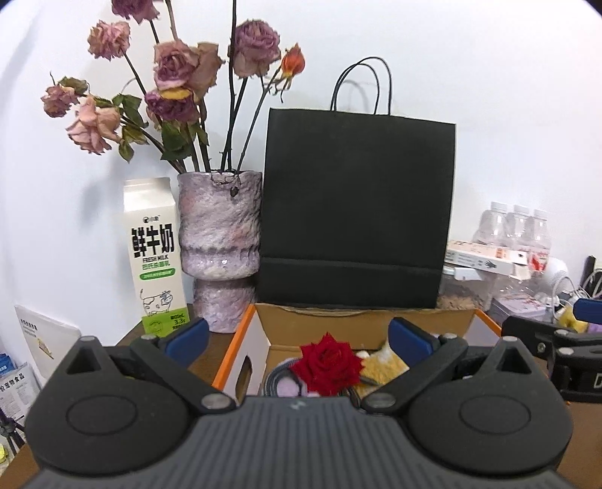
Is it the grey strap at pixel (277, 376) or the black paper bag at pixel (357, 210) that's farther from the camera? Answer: The black paper bag.
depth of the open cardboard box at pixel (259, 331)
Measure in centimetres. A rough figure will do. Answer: Around 35 cm.
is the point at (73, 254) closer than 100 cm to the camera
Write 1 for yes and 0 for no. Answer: 1
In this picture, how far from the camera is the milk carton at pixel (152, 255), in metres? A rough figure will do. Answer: Around 0.34 m.
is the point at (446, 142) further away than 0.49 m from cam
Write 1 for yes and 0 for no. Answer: 0
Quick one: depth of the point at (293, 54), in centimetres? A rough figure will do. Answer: Around 21 cm.
